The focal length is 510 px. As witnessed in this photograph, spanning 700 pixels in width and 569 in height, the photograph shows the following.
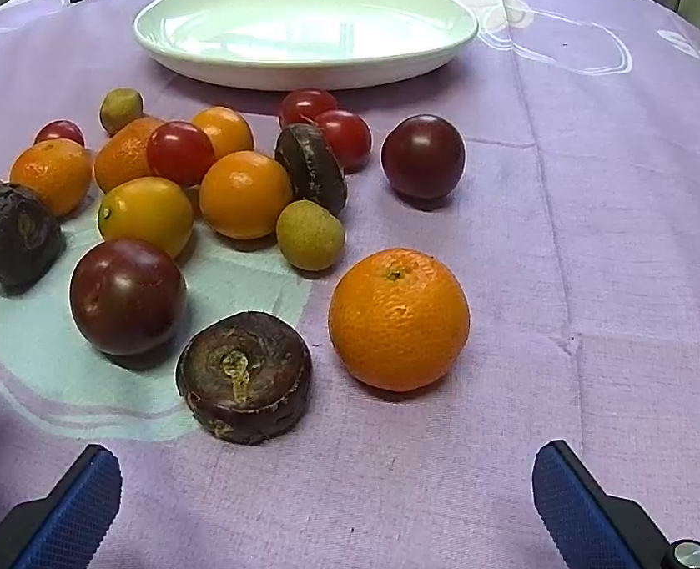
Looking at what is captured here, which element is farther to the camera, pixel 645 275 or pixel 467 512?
pixel 645 275

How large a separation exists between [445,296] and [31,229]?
0.170 meters

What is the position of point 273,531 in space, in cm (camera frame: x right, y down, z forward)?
(-2.2, 7.1, 13.5)

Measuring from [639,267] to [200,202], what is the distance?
19.9 cm

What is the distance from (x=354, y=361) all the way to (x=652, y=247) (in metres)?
0.168

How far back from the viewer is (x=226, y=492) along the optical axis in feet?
0.467

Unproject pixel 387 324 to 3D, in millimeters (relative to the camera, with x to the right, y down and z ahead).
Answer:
(11, 12, 150)

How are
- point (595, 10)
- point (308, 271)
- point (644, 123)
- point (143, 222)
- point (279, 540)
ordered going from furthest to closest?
1. point (595, 10)
2. point (644, 123)
3. point (308, 271)
4. point (143, 222)
5. point (279, 540)

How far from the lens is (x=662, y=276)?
20.9 cm

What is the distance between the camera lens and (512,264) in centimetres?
21.4

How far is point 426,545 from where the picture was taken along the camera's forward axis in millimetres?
133

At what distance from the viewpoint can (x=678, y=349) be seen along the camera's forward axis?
0.591ft

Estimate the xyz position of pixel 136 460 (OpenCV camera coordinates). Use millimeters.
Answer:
(-68, 56, 147)

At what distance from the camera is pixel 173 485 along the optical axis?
142 mm

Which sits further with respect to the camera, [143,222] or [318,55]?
[318,55]

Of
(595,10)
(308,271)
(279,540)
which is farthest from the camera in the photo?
(595,10)

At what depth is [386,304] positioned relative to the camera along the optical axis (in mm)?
151

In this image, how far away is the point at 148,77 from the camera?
0.327 metres

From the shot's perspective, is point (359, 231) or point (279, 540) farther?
point (359, 231)

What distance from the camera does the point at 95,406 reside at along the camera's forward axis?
0.519ft

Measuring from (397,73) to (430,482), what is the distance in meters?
0.230

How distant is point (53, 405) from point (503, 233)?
0.200 metres

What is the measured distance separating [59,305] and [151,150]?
0.247ft
